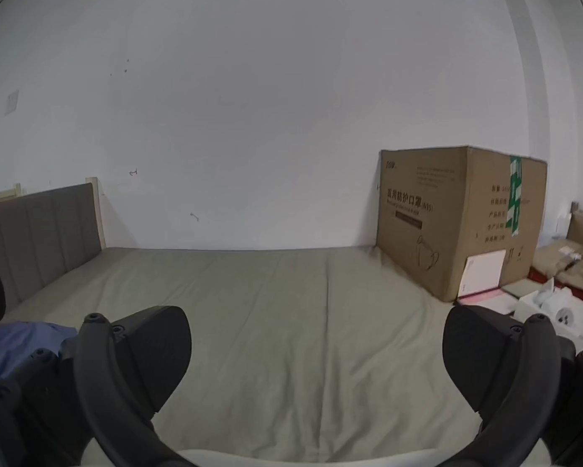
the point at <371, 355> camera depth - 483 mm
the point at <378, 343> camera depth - 521 mm
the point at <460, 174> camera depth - 554 mm
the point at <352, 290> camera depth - 771 mm
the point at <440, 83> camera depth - 947 mm
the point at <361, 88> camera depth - 968 mm
